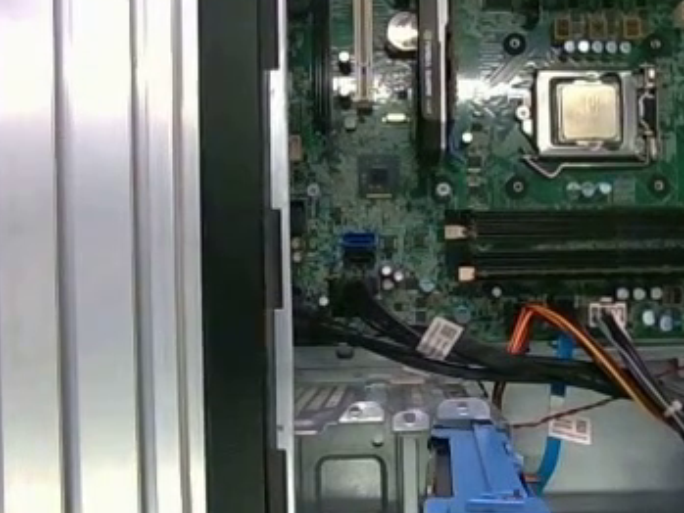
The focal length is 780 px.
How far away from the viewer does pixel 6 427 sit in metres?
0.429

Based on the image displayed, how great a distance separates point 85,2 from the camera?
44.2cm

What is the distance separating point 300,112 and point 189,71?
70 millimetres

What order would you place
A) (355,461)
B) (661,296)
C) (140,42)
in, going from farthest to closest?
(140,42) → (355,461) → (661,296)

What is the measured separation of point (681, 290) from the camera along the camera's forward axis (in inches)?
15.23

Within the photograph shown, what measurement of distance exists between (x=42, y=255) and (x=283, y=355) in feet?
0.757

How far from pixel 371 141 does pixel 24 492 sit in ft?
0.854

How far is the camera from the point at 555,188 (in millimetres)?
399

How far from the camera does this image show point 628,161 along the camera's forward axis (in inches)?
15.54

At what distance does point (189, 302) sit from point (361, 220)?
10.3cm

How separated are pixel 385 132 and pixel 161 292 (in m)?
0.146

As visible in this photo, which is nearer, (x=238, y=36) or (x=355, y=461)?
(x=238, y=36)

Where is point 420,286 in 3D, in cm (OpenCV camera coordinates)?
(4.1, 1.6, 39.8)

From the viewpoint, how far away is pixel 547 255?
0.391 m

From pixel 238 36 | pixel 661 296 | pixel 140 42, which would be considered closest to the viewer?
pixel 238 36

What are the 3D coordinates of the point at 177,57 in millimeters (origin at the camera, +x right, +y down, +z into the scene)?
(-87, -107, 437)

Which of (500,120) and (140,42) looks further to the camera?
(140,42)

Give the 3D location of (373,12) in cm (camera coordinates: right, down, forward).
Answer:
(1.7, -12.6, 40.8)

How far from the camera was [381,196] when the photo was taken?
40.4 cm

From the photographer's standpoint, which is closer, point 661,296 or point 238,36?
point 238,36

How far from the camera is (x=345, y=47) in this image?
0.407 m

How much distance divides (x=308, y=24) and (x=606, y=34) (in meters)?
0.156

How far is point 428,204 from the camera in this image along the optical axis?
40.3cm
